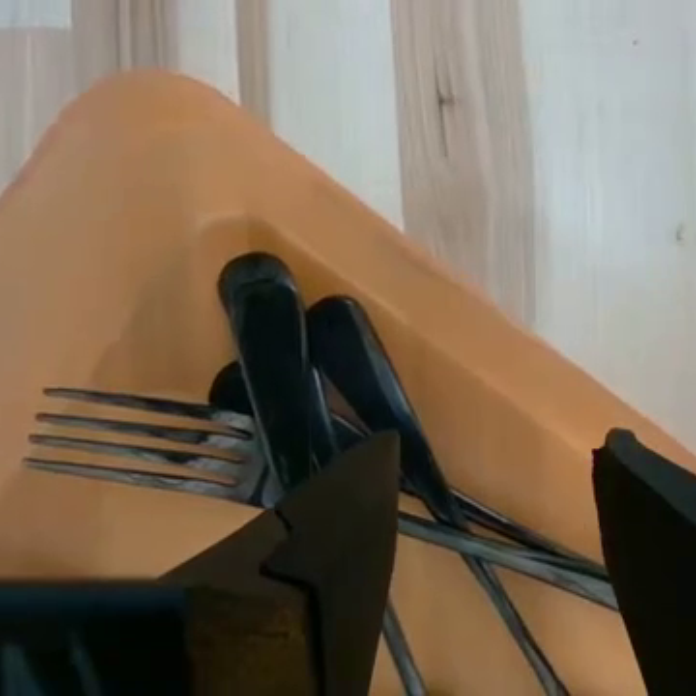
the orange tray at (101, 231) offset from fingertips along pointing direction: 77 mm
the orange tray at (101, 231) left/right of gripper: left
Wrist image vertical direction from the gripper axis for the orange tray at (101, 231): up
